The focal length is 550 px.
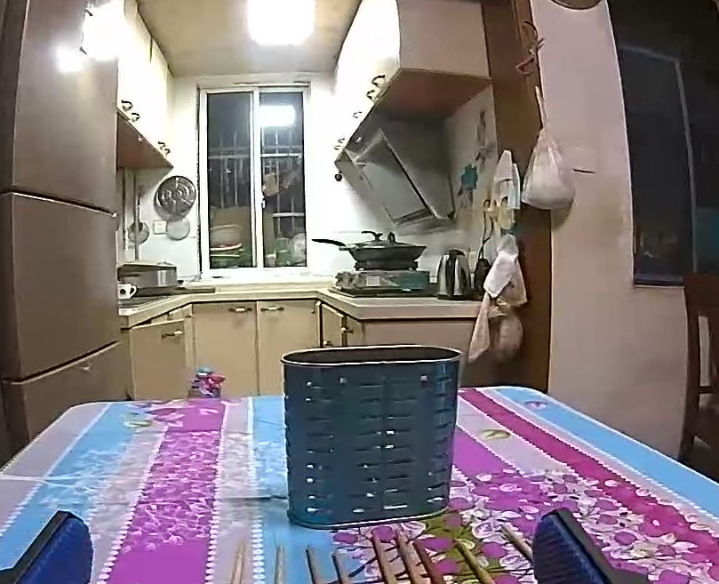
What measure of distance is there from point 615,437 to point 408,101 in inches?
76.65

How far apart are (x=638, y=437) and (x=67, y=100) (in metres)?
2.100

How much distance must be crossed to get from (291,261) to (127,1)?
2.196 metres

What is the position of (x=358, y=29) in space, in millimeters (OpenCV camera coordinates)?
(21, -1391, 2670)

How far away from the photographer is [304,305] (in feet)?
10.958

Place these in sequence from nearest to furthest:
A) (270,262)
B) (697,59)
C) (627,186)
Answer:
1. (627,186)
2. (697,59)
3. (270,262)

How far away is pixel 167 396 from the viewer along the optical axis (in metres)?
2.041

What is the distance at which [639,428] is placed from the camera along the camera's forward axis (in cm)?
182.6

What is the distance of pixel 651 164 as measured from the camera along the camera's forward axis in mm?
1863

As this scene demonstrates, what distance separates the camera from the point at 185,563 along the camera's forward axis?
1.175ft

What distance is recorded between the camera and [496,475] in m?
0.537

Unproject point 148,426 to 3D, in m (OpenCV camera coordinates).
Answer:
(-0.286, 0.180, 0.692)

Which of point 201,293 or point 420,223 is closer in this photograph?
point 420,223

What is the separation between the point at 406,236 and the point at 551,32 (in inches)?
67.24

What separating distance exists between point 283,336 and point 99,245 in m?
2.098

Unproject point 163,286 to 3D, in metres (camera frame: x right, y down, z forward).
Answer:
(-1.165, -0.046, 3.126)

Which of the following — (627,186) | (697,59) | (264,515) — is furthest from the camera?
(697,59)

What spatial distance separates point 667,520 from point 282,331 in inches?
118.10

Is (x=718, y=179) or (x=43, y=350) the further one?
(x=718, y=179)

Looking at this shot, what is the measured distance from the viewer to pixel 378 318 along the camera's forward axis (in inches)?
75.14

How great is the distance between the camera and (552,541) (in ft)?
0.328

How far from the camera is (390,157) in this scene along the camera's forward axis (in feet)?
8.955

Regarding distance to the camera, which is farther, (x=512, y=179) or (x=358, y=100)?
(x=358, y=100)
